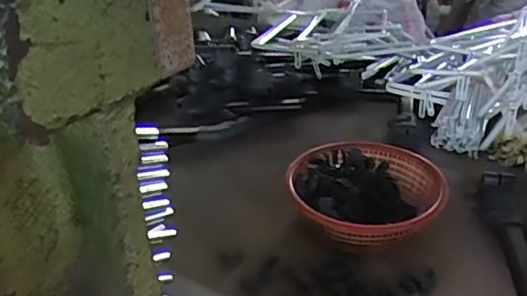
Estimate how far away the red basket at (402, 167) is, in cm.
105.9
